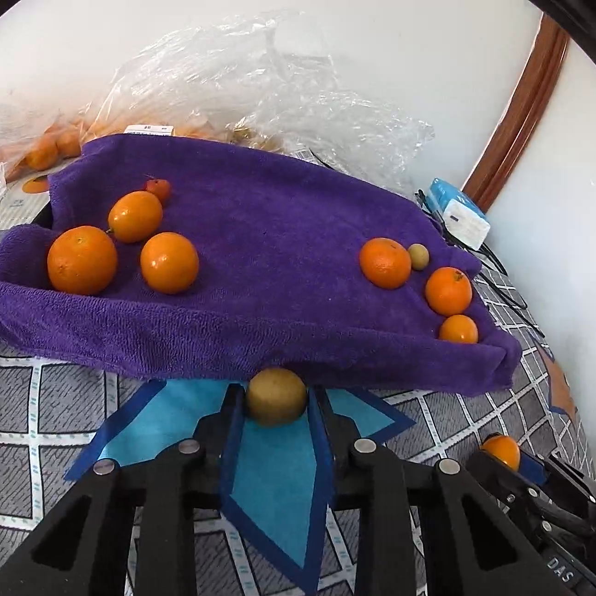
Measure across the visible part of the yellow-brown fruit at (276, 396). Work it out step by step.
Actual size ≈ 2.4 cm
Edges: (276, 368), (276, 425)
Size in the image = 425 - 368 = 57 px
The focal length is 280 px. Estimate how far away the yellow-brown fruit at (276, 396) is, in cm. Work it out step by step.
Distance = focal length · actual size / size in the image = 280 · 2.4 / 57 = 11.8 cm
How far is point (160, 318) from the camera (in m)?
0.099
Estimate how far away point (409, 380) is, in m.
0.150
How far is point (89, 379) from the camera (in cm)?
10.6
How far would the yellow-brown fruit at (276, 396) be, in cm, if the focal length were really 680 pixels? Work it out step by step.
Distance = focal length · actual size / size in the image = 680 · 2.4 / 57 = 28.6 cm
